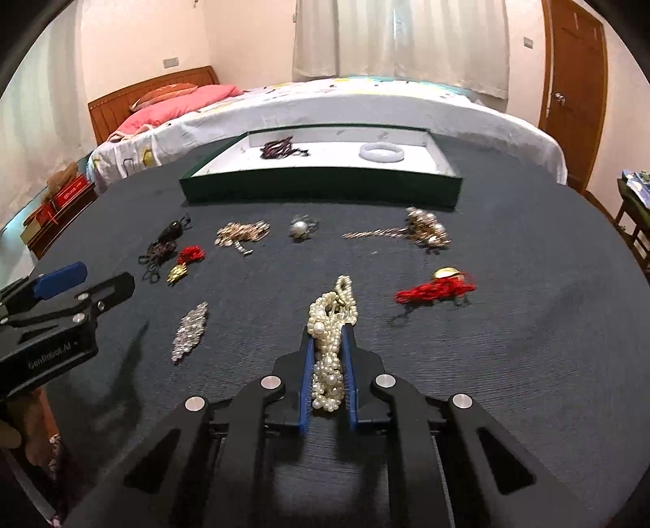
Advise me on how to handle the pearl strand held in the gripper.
Grip it gently and lift it slowly so the string doesn't snap or snag.
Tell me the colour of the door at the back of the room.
The door is brown.
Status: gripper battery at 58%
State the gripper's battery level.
58%
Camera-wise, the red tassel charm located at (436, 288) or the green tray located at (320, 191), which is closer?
red tassel charm
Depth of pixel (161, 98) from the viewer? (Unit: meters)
0.926
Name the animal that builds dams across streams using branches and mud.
The beaver
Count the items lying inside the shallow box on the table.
Two items
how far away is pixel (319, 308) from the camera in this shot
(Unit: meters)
0.132
